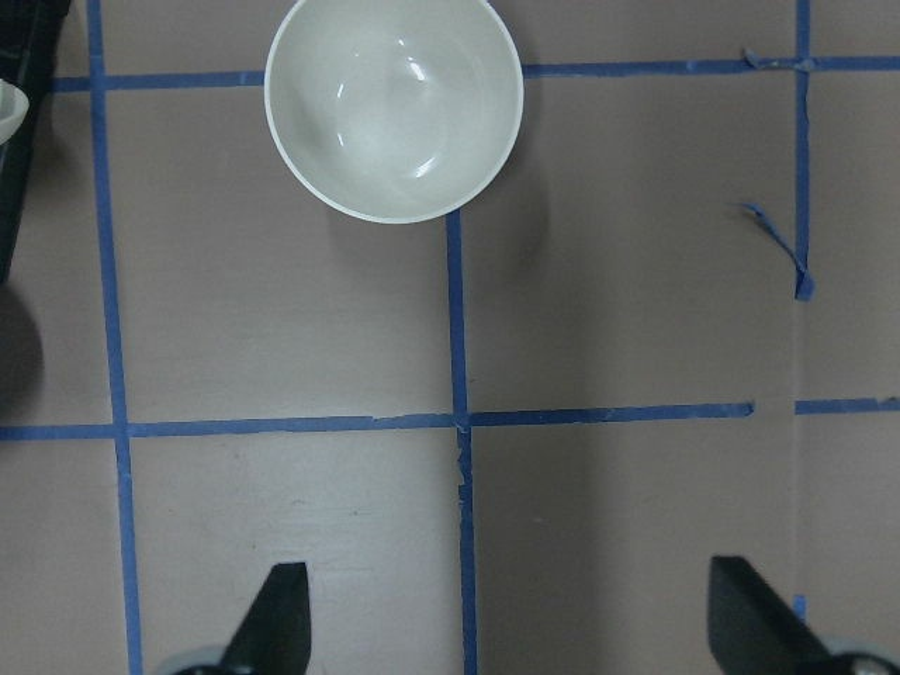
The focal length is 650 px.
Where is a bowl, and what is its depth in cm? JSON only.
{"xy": [395, 94], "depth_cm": 43.7}
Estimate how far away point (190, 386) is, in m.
0.458
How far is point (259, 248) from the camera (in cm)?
45.3
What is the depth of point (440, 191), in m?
0.417
